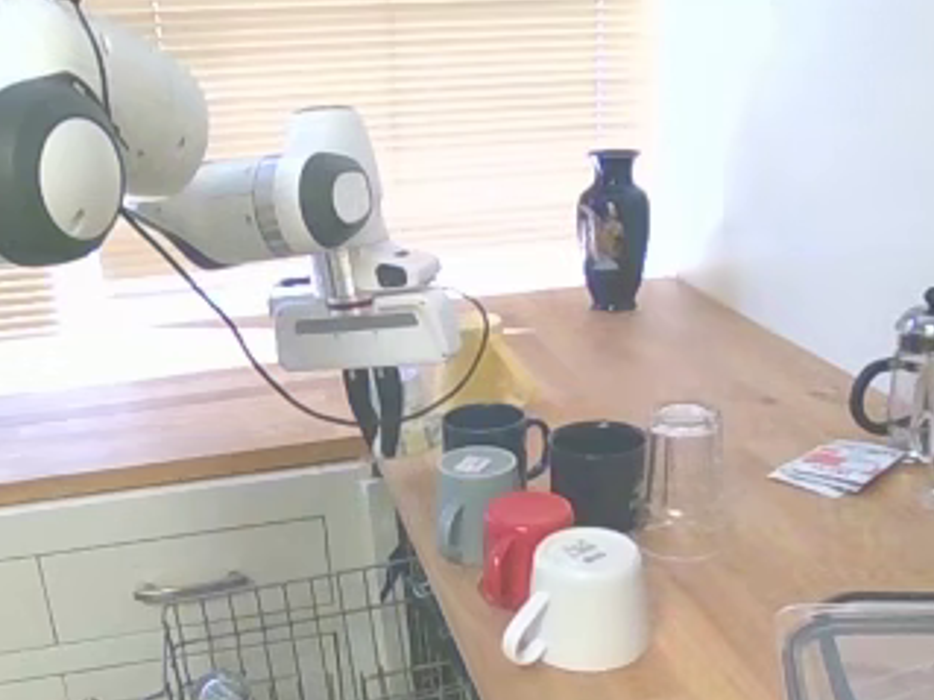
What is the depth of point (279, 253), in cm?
104.3
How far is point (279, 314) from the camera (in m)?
1.19
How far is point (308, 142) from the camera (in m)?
1.04
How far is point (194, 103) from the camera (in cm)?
82.3
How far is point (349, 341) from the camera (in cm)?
116.4
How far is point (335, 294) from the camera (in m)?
1.12
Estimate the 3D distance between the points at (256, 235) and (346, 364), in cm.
19.1
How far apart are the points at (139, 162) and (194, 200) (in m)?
0.23
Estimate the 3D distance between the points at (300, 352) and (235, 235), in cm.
18.5
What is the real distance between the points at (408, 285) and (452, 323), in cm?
6.3
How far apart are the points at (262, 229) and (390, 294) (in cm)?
15.0
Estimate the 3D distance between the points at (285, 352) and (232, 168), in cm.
22.2
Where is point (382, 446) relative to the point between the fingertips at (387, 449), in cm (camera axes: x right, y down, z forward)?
-0.6, -0.3, -0.1
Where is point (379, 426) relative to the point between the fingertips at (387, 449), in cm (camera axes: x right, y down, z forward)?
-0.9, -2.5, -0.6
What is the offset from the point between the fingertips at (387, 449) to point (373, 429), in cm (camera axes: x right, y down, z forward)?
-1.5, -2.1, -1.6
